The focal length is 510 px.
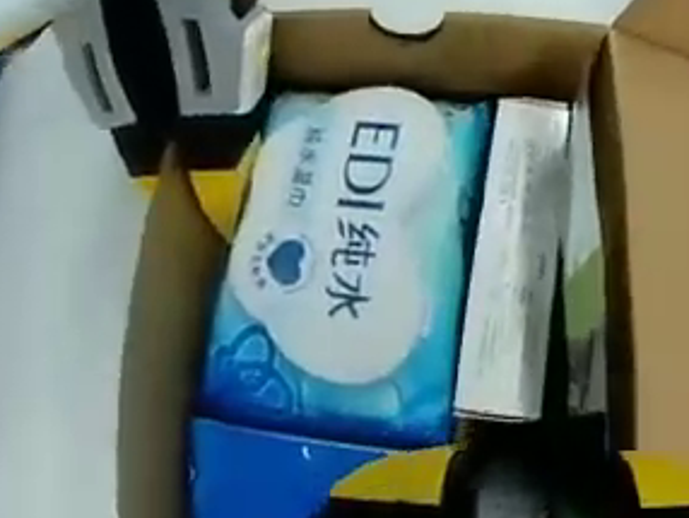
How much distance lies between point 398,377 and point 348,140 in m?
0.09

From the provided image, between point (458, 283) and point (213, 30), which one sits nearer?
point (213, 30)

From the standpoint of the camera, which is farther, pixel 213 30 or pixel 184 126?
pixel 184 126

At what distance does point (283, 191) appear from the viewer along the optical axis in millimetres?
188

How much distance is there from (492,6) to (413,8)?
49 millimetres

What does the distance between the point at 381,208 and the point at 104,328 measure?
0.578ft

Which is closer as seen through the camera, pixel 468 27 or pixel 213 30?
pixel 213 30

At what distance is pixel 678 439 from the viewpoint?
114 mm

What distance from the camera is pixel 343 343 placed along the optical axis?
0.17 m

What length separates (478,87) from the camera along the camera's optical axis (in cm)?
19.0

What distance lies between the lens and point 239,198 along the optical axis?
0.623 feet

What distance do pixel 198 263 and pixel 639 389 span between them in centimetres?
16.3

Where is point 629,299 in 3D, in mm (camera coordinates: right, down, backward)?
(78, 12, -124)

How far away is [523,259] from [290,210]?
8.5cm

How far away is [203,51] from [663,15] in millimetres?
158

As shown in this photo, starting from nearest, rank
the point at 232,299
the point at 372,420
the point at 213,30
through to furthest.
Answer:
the point at 213,30 → the point at 372,420 → the point at 232,299

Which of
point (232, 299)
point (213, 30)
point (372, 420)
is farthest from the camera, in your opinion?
point (232, 299)

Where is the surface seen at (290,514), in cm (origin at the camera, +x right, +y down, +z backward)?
(-2.4, 8.4, -15.7)

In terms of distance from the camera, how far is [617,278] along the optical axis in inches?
5.11

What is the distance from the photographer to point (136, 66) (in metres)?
0.16

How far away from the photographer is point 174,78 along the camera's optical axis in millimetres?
157

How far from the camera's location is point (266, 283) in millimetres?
179

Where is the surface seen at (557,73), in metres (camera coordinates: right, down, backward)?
(0.078, -0.072, -0.172)
